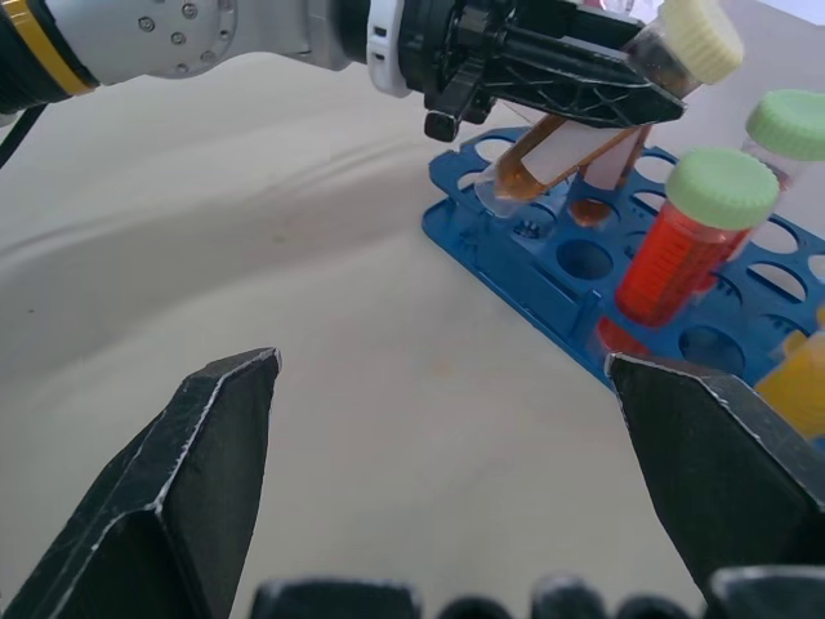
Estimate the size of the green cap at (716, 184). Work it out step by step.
Real size ≈ 3.5 cm
Edges: (677, 165), (770, 212)
Apparent size = √((770 - 677)² + (212 - 165)²) = 104 px
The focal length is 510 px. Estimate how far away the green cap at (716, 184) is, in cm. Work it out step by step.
Depth = focal length × real size / apparent size = 510 × 3.5 / 104 = 17.2 cm
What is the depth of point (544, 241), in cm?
26.0
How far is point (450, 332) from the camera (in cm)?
27.4
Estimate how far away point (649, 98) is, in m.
0.184
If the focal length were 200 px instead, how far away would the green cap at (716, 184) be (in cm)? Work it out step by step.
Depth = focal length × real size / apparent size = 200 × 3.5 / 104 = 6.7 cm
